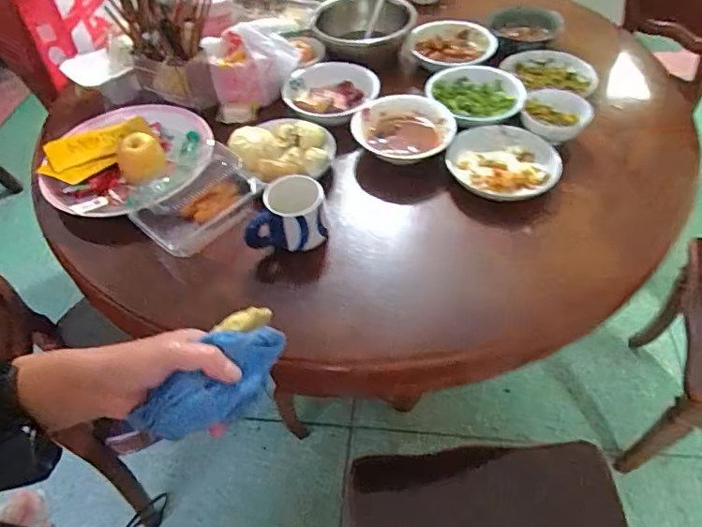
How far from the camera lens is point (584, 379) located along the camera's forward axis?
1489mm

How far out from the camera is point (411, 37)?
3.566 ft

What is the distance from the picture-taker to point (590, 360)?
5.001ft

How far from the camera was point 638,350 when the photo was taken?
1.544 m

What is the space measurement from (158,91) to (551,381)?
126.0 cm

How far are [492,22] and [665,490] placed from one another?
1.223 metres

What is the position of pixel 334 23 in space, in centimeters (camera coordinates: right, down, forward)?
(-3.5, -49.4, 108.7)

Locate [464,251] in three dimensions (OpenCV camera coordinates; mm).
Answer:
(181, -19, 844)

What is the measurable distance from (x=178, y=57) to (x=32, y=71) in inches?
23.09

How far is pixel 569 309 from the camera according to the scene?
0.775m

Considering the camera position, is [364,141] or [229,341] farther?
[364,141]

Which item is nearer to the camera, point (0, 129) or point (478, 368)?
point (478, 368)

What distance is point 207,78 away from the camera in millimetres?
979

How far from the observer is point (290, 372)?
714mm

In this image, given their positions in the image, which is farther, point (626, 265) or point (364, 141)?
point (364, 141)

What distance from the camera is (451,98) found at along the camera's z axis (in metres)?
0.969

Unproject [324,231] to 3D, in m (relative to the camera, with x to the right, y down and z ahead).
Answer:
(-0.040, -0.049, 0.799)

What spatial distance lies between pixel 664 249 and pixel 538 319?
9.17 inches

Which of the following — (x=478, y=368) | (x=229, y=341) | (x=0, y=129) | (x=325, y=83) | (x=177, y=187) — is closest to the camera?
(x=229, y=341)

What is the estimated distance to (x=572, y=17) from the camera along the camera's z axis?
129.7 centimetres

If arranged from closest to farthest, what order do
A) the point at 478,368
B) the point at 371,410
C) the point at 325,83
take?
the point at 478,368, the point at 325,83, the point at 371,410

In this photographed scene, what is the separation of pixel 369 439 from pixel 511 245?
0.795 metres

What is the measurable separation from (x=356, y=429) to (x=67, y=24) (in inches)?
48.11
